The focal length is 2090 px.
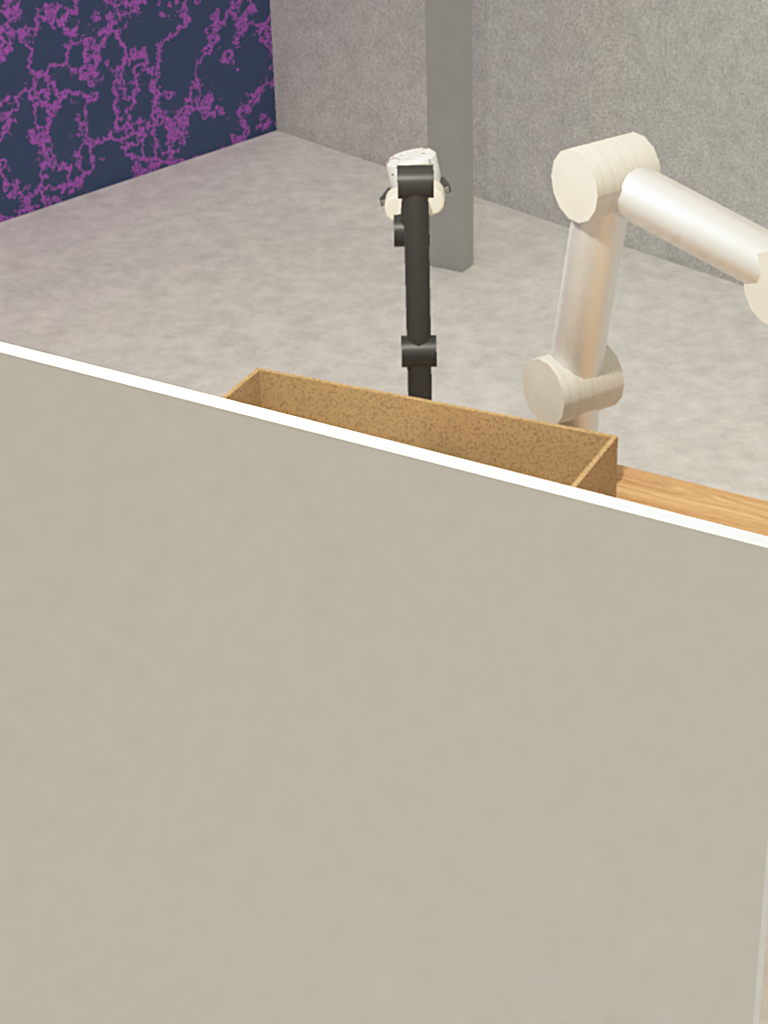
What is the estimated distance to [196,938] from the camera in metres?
2.795

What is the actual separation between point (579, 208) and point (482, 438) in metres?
0.387

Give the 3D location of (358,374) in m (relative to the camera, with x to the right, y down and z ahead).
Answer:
(-0.070, -0.379, 5.764)

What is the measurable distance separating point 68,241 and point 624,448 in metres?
2.210

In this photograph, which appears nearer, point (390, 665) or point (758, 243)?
point (390, 665)

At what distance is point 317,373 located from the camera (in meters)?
5.777

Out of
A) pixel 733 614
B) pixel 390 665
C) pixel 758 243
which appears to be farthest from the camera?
pixel 758 243

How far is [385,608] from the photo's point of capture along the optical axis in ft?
7.711

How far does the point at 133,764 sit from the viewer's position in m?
2.704

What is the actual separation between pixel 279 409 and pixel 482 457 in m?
0.348

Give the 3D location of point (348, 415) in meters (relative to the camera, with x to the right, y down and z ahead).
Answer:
(-0.055, -0.149, 3.242)

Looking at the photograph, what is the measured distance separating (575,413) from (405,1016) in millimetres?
993

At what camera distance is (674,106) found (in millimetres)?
6164

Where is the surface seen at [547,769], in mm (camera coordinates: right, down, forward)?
(182, 287, 2329)

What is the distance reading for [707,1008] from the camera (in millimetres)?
2362

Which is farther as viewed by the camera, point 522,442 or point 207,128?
point 207,128

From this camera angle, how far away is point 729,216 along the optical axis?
9.614ft

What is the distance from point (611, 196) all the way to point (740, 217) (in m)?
0.183

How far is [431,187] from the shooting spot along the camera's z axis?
10.531 ft

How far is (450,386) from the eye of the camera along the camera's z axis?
5.683 meters

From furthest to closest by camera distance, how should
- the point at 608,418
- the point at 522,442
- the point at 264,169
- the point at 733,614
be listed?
1. the point at 264,169
2. the point at 608,418
3. the point at 522,442
4. the point at 733,614

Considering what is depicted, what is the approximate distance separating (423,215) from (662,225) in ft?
1.455
